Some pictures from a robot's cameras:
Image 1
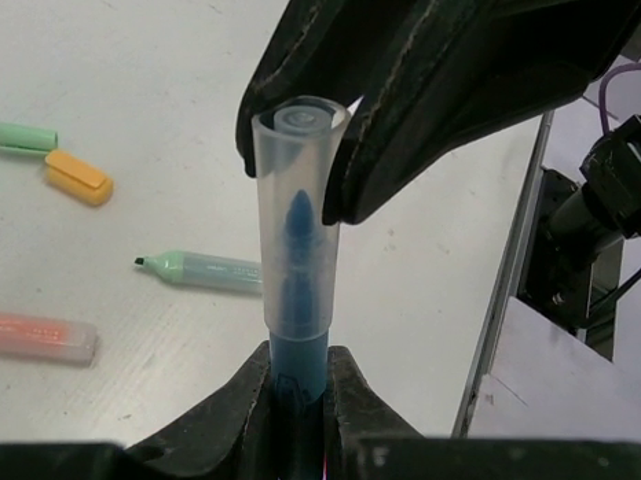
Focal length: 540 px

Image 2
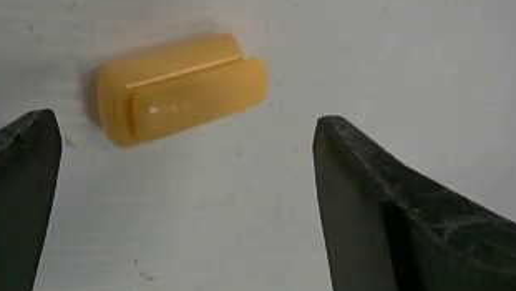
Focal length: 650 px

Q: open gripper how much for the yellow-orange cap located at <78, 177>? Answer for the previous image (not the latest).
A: 2.5 centimetres, roughly.
